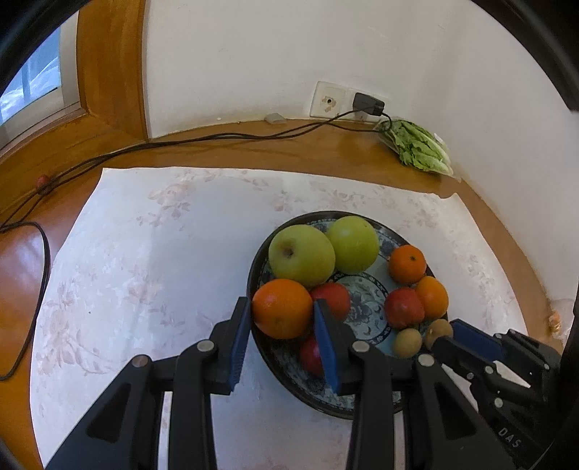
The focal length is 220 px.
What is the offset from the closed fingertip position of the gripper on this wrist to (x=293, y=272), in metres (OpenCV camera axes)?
(0.008, -0.020, 0.002)

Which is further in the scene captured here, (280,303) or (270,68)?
(270,68)

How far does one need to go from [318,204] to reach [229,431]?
22.7 cm

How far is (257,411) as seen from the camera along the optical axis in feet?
0.353

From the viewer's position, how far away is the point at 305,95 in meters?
0.380

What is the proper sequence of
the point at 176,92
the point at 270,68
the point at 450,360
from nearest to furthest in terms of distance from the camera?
the point at 450,360 < the point at 176,92 < the point at 270,68

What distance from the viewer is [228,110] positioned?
33.1 centimetres

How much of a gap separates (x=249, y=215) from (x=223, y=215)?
2.5 cm

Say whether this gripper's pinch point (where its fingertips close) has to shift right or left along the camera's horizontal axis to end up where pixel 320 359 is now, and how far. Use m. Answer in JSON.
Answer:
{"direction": "right", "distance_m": 0.022}

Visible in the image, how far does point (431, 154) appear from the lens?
14.83 inches

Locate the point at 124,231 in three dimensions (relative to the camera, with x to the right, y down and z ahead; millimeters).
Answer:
(-144, -15, 167)

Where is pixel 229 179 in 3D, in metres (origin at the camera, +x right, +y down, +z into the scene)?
(-0.059, -0.078, 0.243)

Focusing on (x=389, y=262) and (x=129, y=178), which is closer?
(x=389, y=262)

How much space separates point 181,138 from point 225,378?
0.348 meters

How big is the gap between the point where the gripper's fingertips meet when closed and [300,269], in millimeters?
25

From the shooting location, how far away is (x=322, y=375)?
0.110 meters

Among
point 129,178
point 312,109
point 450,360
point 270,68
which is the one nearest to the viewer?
point 450,360

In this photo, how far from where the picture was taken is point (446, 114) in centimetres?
44.3

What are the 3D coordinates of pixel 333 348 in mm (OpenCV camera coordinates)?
(21, 39, 78)

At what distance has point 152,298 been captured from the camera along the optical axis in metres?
0.138

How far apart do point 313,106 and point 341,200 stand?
0.949ft

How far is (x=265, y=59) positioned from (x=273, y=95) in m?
0.080

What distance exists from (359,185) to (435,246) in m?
0.134

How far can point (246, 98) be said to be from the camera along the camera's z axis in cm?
33.1

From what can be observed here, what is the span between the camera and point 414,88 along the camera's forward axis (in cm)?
47.4

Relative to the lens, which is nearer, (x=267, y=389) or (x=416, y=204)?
(x=267, y=389)

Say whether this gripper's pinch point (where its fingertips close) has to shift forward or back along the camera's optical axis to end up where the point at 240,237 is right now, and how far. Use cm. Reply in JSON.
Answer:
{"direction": "forward", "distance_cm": 5.8}
